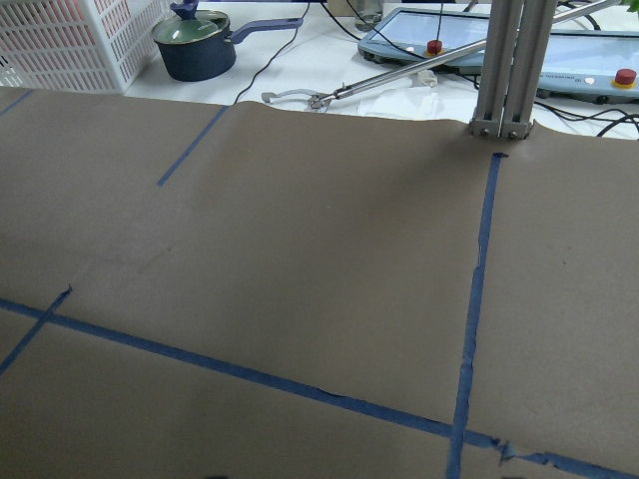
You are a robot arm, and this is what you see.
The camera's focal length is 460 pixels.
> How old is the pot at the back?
Can't tell from the photo.
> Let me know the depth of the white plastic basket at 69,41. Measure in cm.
90.2 centimetres
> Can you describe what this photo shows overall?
A brown surface marked with strips of blue tape fills most of the view. Behind it, on a white surface, are a white basket, a dark pot with a lid and a long handle, black cables, and light blue devices with red buttons. A metal post stands at the back edge of the brown surface.
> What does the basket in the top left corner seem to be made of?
It seems to be made of plastic.
